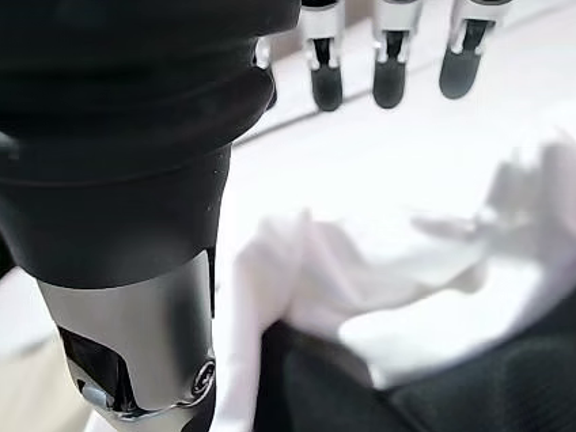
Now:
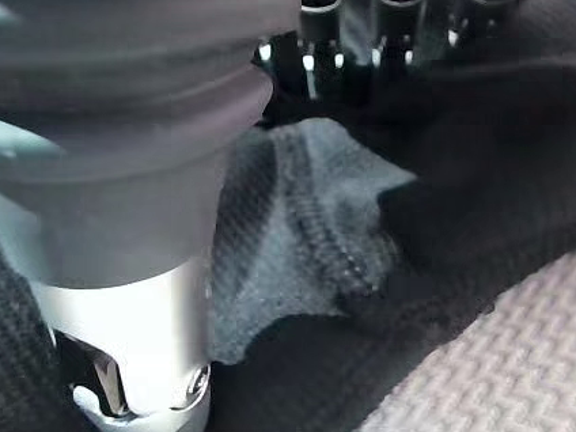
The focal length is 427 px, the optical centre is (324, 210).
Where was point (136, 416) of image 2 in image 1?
on the gripper
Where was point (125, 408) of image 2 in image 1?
on the gripper
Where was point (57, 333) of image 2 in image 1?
on the gripper
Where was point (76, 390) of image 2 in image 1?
on the gripper
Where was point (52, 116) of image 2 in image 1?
on the gripper
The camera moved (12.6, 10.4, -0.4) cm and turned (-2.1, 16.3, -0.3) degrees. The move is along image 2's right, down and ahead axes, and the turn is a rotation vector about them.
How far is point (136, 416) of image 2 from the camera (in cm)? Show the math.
Same point in image 1: it moves with the camera, so can't triangulate
Estimated depth: about 6.6 cm
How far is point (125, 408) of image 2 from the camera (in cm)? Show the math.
Same point in image 1: it moves with the camera, so can't triangulate
Estimated depth: about 6.4 cm
